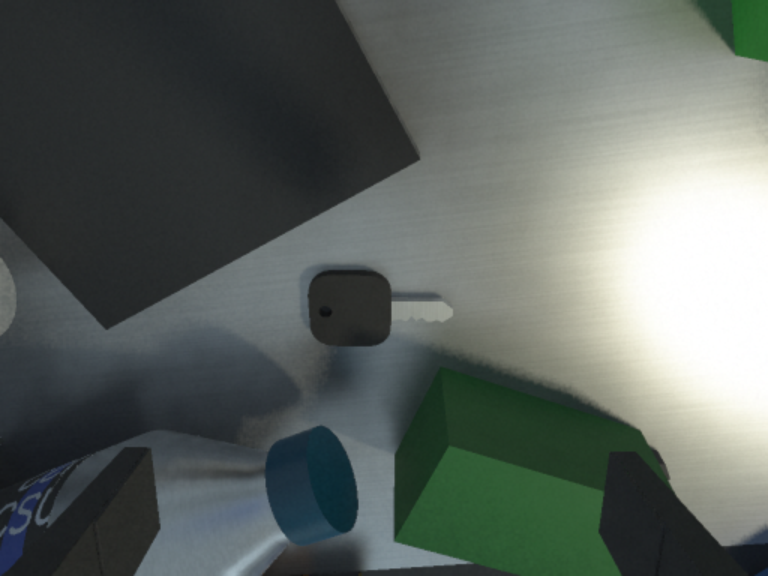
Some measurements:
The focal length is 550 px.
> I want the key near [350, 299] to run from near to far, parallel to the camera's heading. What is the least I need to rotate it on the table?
about 88°
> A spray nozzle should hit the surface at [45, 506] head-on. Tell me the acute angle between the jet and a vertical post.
about 76°
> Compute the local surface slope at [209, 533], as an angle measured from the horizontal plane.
about 41°
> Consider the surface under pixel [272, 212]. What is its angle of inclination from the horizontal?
about 0°
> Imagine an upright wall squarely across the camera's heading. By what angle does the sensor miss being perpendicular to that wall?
about 28°
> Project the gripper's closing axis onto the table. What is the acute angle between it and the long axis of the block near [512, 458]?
about 20°
